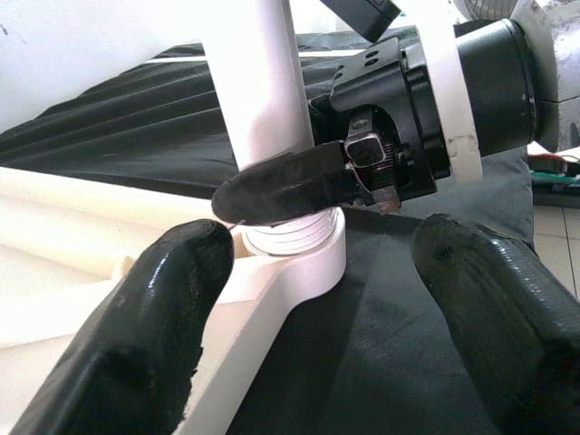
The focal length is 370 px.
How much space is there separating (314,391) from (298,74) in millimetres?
148

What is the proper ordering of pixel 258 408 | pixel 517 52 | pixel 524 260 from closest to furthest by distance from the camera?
pixel 524 260 < pixel 517 52 < pixel 258 408

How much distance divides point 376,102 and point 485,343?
0.083m

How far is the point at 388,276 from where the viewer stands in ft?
0.762

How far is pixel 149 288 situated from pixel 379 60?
0.108m

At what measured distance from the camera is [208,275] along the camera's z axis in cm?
8.6

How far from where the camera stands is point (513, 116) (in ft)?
0.375

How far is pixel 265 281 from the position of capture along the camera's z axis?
0.658 ft

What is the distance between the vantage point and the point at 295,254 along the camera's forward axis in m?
0.204

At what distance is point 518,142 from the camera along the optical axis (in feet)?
0.422

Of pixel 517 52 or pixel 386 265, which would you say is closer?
pixel 517 52

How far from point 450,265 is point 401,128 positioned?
57 mm

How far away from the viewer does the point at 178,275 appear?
7.1cm

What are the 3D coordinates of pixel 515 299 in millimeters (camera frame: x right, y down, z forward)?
(38, 14, 63)

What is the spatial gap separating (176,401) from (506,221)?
0.873 feet

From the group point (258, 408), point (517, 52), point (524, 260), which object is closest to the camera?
point (524, 260)

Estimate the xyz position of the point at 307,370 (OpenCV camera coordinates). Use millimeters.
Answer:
(8, 80, 193)

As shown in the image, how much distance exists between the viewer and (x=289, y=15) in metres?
0.146

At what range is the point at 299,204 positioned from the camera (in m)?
0.131

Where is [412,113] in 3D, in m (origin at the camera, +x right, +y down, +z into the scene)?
(0.039, -0.034, 0.119)

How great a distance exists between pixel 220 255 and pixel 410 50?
0.092 meters

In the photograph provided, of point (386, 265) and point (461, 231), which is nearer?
point (461, 231)

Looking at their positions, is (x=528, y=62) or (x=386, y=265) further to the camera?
(x=386, y=265)
